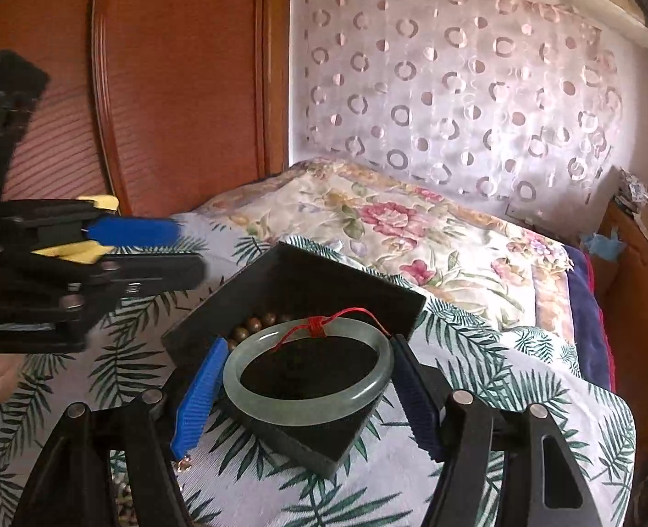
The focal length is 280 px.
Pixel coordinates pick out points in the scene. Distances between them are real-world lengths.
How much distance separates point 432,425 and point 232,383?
7.3 cm

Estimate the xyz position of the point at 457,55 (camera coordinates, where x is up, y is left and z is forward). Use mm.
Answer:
(1293, -854, 1256)

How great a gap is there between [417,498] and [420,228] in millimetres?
924

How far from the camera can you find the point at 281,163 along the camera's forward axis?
2223 millimetres

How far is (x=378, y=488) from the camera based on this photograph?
0.430ft

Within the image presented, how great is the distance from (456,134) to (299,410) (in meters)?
1.936

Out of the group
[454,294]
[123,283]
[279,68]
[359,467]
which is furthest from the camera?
[279,68]

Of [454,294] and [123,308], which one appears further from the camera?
[454,294]

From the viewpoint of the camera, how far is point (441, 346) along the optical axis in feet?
0.724

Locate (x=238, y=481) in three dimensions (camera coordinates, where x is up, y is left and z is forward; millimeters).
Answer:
(-135, 51, 130)

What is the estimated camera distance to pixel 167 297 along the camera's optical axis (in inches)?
9.96

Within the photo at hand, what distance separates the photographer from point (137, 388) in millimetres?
171

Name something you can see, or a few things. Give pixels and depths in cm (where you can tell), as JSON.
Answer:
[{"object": "leaf-print cloth", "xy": [515, 394], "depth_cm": 17.7}, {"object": "red string", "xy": [315, 326]}, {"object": "jade bangle", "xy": [307, 370]}, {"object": "black box", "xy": [308, 275], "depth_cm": 22.7}]

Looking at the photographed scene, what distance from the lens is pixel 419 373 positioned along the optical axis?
0.084 metres

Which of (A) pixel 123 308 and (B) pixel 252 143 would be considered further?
(B) pixel 252 143

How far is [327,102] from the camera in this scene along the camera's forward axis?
6.168ft

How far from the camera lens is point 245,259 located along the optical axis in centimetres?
30.6

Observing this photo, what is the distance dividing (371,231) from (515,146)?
4.379 feet
